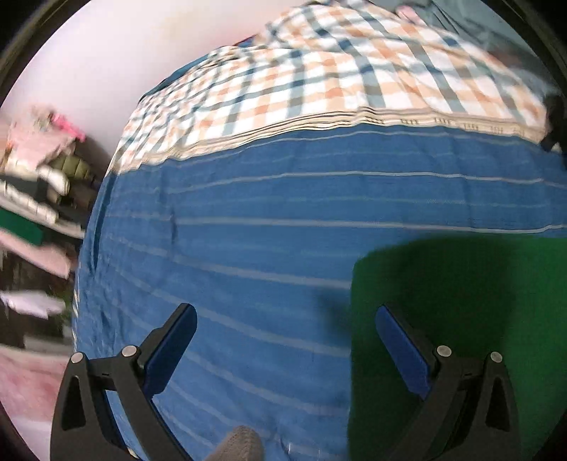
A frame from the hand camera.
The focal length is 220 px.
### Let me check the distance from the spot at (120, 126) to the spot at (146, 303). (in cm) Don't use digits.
One hundred thirty-seven centimetres

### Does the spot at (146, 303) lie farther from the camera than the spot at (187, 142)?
No

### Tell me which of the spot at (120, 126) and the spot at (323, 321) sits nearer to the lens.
The spot at (323, 321)

